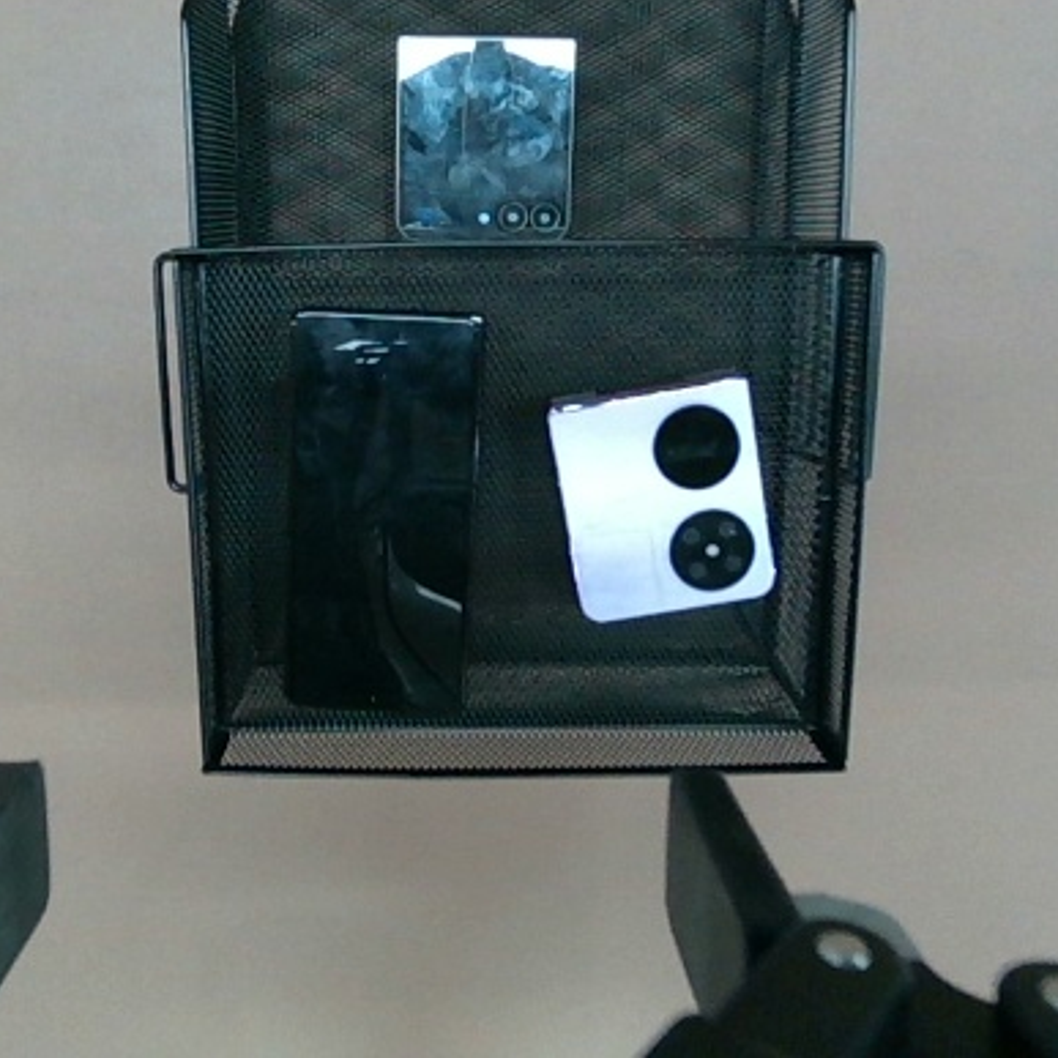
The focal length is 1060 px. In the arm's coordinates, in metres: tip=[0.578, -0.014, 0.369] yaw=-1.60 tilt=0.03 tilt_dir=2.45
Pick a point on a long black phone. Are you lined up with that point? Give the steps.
Long black phone: at (384, 427)
Going straight down, the gripper lands at: (412, 478)
Gap right in the picture: about -0.011 m
Gap up in the picture: about 0.020 m
Picture right, in the arm's axes = (cos(yaw), sin(yaw)) = (cos(-1.60), sin(-1.60)) = (-0.029, -1.000)
Picture up, in the arm's axes = (-sin(yaw), cos(yaw)) = (1.000, -0.029)
Move = gap right * picture right + gap up * picture up = -0.011 * (-0.029, -1.000) + 0.020 * (1.000, -0.029) = (0.020, 0.010) m
New position = tip + move = (0.578, -0.014) + (0.020, 0.010) = (0.598, -0.004) m
Distance to move = sqrt(0.020^2 + 0.010^2) = 0.022 m
Lined up (within 0.02 m)? 0.022 >= 0.02, so no
